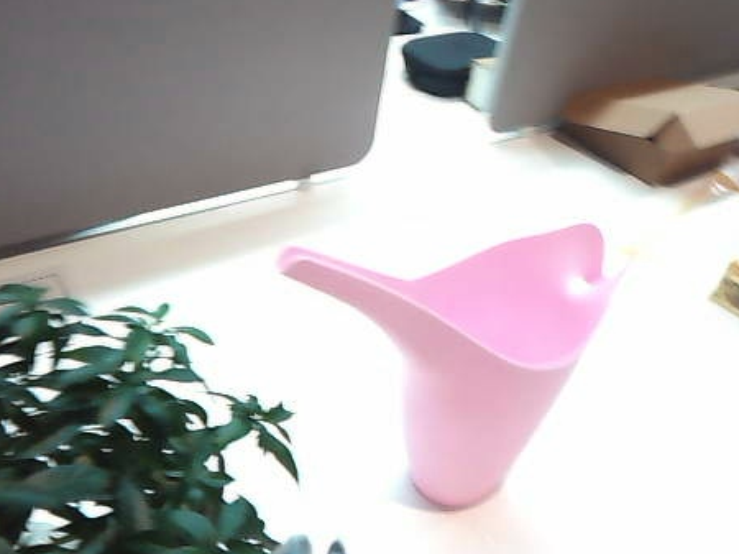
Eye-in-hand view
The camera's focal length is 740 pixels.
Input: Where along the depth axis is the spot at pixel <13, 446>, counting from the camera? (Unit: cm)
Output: approximately 29 cm
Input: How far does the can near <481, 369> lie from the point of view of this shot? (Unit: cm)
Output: approximately 47 cm
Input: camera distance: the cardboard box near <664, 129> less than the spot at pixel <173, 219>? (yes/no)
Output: no
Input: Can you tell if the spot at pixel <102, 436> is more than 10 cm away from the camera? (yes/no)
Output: yes
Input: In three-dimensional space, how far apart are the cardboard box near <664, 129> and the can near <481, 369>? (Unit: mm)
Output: approximately 732 mm
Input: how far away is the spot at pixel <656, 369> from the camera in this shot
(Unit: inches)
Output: approximately 31 in
